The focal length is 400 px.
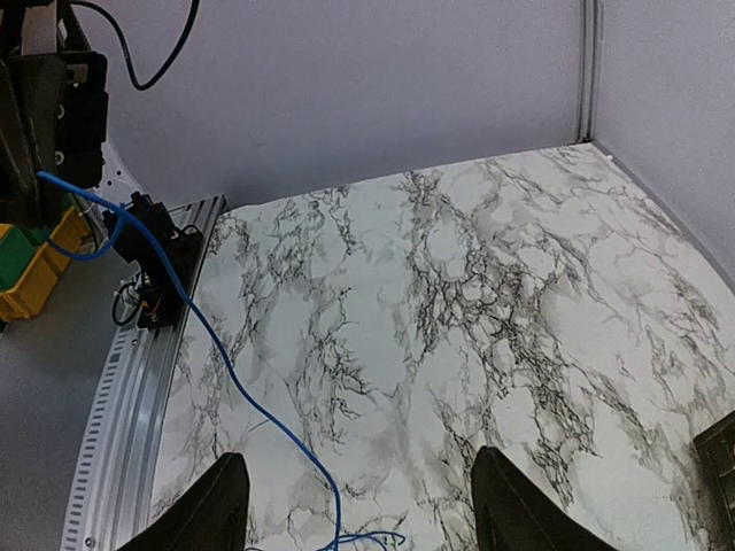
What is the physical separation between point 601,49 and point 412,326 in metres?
0.601

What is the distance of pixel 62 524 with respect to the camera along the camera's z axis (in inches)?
11.77

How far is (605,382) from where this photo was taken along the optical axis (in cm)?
32.1

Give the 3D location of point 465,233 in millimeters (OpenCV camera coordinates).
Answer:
(143, -52, 512)

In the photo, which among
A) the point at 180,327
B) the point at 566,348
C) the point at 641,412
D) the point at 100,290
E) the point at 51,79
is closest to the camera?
the point at 51,79

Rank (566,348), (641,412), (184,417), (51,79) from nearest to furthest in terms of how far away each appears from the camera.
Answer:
1. (51,79)
2. (641,412)
3. (566,348)
4. (184,417)

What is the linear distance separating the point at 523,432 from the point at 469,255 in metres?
0.236

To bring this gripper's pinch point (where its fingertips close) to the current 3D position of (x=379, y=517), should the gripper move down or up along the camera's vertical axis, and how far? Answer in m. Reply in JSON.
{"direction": "down", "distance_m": 0.149}

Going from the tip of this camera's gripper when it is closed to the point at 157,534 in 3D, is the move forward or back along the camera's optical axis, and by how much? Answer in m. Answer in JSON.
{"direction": "back", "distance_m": 0.037}

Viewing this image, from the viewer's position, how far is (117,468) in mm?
349

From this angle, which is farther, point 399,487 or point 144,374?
point 144,374

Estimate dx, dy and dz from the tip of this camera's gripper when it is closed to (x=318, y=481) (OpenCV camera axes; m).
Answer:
(-0.036, 0.132, 0.223)

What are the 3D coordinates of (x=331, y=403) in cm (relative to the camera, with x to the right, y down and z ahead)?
(-2.6, 12.7, 37.2)

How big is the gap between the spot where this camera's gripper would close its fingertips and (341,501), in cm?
25.0

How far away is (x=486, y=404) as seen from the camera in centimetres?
33.9

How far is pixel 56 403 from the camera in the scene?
1.409 feet

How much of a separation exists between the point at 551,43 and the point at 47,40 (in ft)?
2.384

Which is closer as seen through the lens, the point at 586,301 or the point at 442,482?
the point at 442,482

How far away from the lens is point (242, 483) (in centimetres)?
9.5

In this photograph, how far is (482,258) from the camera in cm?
47.3

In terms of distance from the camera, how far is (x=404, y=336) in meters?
0.413

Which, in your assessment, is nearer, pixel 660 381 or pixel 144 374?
pixel 660 381

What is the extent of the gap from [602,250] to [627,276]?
0.169 feet

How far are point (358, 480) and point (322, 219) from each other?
15.40 inches

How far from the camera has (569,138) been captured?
0.697 meters

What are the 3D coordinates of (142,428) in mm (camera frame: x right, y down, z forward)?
(-246, 178, 385)

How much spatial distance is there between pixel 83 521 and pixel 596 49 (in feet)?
3.357
